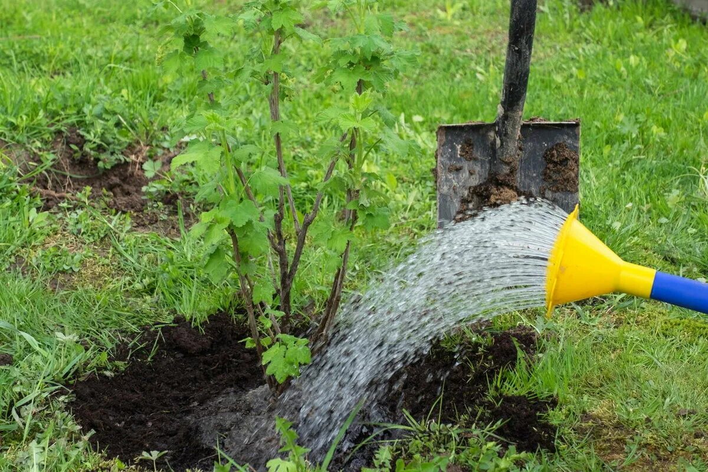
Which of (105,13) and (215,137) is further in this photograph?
(105,13)

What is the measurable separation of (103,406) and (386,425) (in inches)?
42.9

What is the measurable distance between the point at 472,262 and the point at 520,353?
0.53 meters

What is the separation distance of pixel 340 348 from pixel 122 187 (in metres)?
2.53

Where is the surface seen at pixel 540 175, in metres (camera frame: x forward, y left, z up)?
(6.10, -0.72, 0.23)

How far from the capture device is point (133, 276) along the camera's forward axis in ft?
21.4

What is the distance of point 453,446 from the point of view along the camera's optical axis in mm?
4582

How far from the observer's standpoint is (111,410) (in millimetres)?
5293

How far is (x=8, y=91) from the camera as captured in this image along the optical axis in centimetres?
796

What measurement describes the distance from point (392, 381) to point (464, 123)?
51.5 inches

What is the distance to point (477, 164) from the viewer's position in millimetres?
6145

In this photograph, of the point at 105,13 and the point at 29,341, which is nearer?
the point at 29,341

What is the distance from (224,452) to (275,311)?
489 millimetres

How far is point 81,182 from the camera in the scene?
761 cm

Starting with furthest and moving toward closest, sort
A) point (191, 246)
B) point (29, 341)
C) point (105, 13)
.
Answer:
point (105, 13)
point (191, 246)
point (29, 341)

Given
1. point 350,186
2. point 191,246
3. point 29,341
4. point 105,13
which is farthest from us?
point 105,13

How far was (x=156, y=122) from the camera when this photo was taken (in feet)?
26.5

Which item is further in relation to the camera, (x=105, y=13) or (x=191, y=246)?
(x=105, y=13)

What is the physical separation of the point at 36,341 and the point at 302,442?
1.15 meters

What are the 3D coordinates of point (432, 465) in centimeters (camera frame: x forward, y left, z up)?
(409, -20, -60)

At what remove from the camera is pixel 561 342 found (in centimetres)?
532

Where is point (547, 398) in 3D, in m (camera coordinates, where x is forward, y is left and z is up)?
(4.97, -0.61, -0.51)

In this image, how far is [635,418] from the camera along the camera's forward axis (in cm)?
473
